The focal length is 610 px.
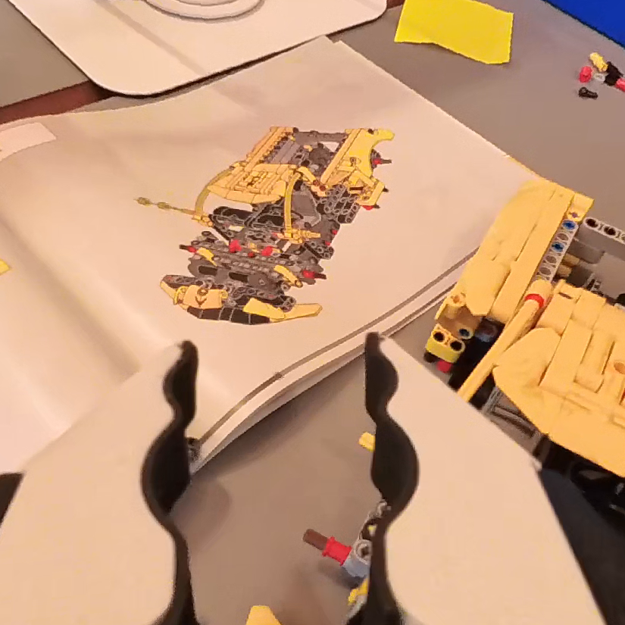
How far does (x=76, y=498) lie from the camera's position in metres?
0.083

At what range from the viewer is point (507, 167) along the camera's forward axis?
0.367 metres

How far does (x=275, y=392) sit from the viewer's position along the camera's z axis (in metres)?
0.225

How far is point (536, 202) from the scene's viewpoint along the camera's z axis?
10.93 inches

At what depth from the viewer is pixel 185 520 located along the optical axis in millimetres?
208

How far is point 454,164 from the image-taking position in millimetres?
362

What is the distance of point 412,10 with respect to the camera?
18.38 inches

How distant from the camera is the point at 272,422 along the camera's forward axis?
0.784 feet
